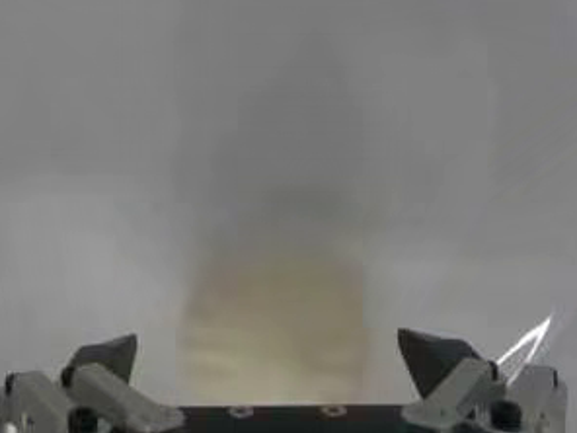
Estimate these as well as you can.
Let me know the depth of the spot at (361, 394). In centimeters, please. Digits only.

29.2

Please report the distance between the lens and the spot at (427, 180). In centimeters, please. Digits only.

28.4

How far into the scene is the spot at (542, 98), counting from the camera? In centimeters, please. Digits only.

28.3

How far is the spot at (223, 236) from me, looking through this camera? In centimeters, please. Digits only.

27.1

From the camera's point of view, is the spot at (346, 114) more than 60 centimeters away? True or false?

False.

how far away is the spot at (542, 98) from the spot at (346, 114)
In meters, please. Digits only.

0.086

